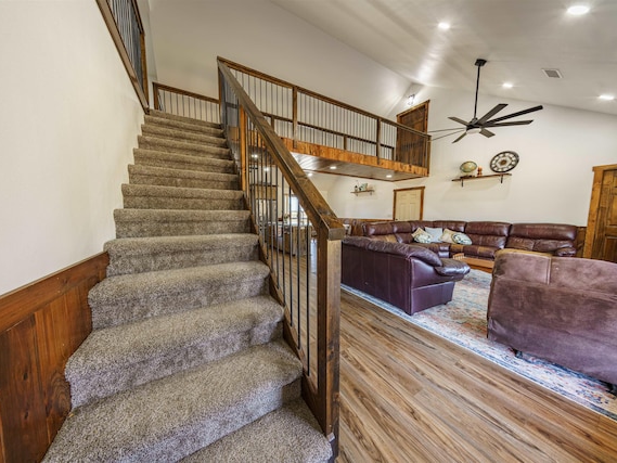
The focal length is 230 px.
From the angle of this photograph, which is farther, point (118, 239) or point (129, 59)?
point (129, 59)

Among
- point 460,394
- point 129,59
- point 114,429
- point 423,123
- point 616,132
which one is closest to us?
point 114,429

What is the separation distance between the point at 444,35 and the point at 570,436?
4342 mm

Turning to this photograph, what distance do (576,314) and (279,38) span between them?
20.6 feet

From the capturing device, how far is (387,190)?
7724 mm

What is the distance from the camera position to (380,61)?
543 centimetres

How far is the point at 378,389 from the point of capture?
1.46 m

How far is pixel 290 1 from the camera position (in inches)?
166

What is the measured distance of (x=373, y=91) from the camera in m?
6.85

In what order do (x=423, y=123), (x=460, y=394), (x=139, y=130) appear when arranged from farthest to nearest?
(x=423, y=123)
(x=139, y=130)
(x=460, y=394)

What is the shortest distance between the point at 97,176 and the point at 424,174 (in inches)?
271

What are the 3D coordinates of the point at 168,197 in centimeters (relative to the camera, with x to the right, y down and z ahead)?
(-116, -28, 185)

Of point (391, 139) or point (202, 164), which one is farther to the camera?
point (391, 139)

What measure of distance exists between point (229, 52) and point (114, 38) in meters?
4.08

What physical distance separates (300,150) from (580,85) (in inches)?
161

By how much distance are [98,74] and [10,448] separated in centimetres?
176

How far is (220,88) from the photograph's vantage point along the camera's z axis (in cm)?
315

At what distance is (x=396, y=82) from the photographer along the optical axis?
6.87 metres

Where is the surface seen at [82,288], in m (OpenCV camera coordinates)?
(-1.01, 0.26, 1.00)

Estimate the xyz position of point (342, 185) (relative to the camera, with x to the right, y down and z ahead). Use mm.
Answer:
(1385, -1867, 9299)

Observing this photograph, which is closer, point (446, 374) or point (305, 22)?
point (446, 374)

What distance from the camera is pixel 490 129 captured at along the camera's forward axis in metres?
5.42

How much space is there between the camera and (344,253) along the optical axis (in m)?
3.27
